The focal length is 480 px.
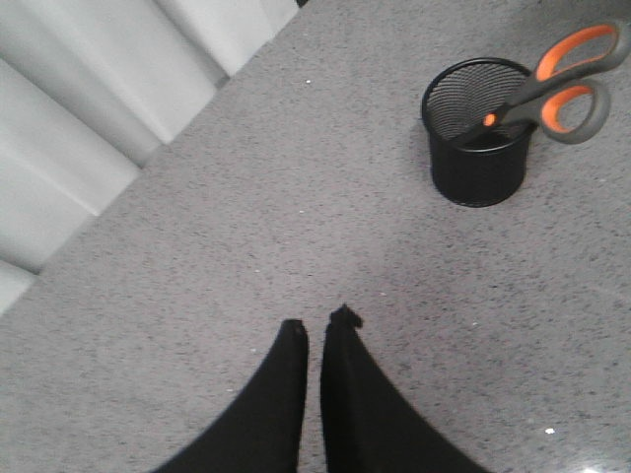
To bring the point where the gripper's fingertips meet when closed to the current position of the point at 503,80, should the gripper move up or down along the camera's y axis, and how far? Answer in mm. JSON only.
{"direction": "up", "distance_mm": 140}

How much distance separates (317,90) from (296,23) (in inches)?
4.58

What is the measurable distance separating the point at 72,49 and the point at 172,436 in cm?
34.4

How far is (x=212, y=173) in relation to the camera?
1.740 ft

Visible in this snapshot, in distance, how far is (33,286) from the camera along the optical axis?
0.52m

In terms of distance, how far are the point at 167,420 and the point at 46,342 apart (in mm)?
161

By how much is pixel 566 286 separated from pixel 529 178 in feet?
0.33

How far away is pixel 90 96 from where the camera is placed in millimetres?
481

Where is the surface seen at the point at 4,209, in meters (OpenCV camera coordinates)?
(-0.299, -0.007, 0.471)

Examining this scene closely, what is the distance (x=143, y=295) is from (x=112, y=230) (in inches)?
3.64

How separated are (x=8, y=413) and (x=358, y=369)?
501mm

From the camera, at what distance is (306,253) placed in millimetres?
459

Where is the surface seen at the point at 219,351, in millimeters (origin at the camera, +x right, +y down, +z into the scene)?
(-87, 120, 437)

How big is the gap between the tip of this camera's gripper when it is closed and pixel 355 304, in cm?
31.4

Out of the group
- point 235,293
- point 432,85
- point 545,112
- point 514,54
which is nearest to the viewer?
point 545,112

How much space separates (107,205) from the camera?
54.2 centimetres

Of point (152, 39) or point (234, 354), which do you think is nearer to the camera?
point (234, 354)

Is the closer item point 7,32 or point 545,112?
point 545,112

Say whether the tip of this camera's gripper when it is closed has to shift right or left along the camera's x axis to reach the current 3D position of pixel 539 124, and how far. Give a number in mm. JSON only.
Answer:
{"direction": "right", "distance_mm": 157}

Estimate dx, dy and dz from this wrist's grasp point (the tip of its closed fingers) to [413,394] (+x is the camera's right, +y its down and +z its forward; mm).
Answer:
(76, 106, 265)

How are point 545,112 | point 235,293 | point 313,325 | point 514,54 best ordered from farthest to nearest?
1. point 514,54
2. point 235,293
3. point 313,325
4. point 545,112

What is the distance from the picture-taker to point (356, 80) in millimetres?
541

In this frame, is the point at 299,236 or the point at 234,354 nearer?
the point at 234,354

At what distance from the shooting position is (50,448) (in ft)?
1.43

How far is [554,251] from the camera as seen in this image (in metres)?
0.40

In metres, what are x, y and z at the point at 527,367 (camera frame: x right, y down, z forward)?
(0.160, 0.113, 0.370)

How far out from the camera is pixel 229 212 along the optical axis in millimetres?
503
